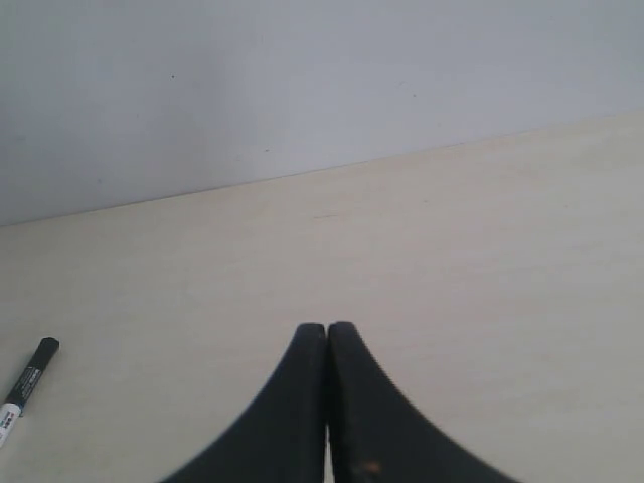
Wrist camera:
Question: Is the gap between the camera and pixel <546, 101> smaller than 280 mm?
Answer: no

Question: Depth reading at pixel <318, 237>? Roughly is fine. Tell me briefly.
Answer: 518 mm from the camera.

Question: From this vantage point, how far off is pixel <480, 92>? Roughly is fine. Tell me briefly.
Answer: About 604 mm.

Question: Guess how far pixel <267, 123> is from the lens. Roughly is fine. Tell me briefly.
Answer: 616 mm from the camera.

Question: What's the distance between pixel <318, 237> and pixel <476, 246>? Roughly is fine. Tell me briefly.
Answer: 158 mm or so.

Question: Depth estimate for pixel <476, 246>, please. Roughly is fine. Tell me briefly.
Answer: About 455 mm.

Question: What's the camera's distance to pixel <164, 34>? Roughly is fine. Tell me briefly.
Answer: Estimated at 562 mm.

